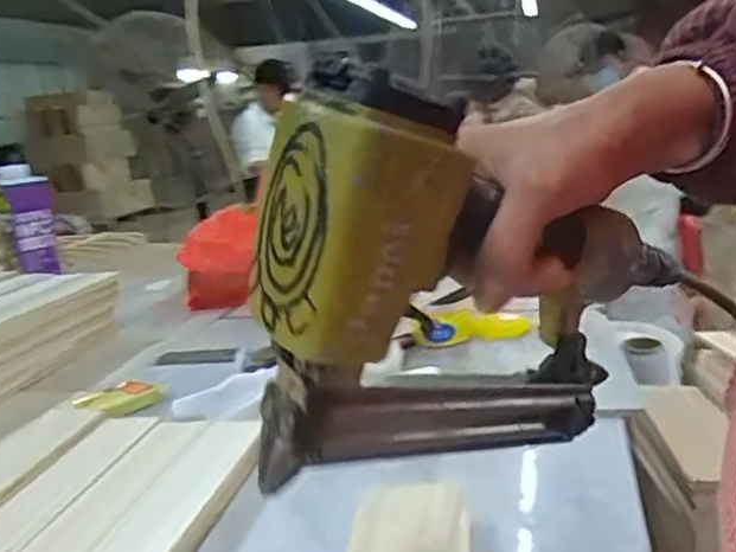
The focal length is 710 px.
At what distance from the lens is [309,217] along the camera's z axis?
0.788 ft

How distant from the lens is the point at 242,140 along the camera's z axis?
282.7 centimetres

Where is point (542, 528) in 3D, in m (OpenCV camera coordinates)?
(0.125, 0.182, 0.507)

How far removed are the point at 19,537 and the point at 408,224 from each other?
444 millimetres

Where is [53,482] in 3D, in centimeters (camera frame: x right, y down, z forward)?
(-25.8, 17.1, 60.9)

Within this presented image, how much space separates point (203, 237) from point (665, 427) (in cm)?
80.2

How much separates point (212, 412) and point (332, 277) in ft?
1.89

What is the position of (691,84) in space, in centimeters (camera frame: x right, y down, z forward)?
(15.6, -9.3, 33.5)

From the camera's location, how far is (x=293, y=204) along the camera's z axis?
24.9 centimetres

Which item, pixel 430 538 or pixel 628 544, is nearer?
pixel 430 538

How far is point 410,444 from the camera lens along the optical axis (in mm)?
330

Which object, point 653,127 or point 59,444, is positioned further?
point 59,444

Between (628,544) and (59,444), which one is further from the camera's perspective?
(59,444)

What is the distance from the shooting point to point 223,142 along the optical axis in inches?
91.21

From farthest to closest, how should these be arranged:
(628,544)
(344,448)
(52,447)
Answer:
(52,447) > (628,544) > (344,448)

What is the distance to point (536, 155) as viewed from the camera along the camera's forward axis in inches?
11.69

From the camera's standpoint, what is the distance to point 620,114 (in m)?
0.32

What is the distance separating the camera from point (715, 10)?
1.141 feet

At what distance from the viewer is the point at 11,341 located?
2.981ft

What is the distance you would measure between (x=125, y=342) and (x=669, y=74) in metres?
0.91

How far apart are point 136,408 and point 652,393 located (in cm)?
67.3

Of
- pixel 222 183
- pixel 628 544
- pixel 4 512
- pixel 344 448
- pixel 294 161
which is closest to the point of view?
pixel 294 161

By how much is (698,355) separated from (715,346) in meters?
0.03
